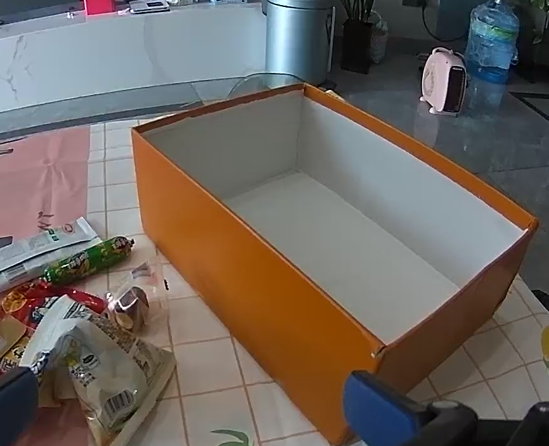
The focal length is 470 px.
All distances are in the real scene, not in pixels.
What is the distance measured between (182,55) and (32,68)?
589 mm

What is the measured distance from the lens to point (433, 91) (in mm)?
1811

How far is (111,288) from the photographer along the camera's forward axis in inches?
15.95

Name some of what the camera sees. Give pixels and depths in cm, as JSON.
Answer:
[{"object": "empty orange box", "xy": [262, 277], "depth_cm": 30.9}, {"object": "pale bag", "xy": [114, 373], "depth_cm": 28.7}]

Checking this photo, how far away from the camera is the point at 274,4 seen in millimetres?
1640

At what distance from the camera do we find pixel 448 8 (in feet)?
7.599

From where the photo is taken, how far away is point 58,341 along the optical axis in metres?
0.269

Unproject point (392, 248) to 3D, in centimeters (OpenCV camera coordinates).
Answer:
(12.3, 2.4, 48.4)

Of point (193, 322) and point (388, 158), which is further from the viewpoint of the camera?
point (388, 158)

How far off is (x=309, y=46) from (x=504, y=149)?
82.8 cm

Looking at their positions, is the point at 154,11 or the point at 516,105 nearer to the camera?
the point at 154,11

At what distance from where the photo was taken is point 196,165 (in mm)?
480

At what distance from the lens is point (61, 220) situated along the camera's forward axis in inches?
18.98

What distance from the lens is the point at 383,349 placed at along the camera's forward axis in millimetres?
240

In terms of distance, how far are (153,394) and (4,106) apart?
5.613 ft

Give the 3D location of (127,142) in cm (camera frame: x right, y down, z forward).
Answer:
(-19.6, -11.2, 61.7)

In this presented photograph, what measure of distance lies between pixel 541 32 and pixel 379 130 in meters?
2.468

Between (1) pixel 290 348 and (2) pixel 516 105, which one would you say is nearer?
(1) pixel 290 348
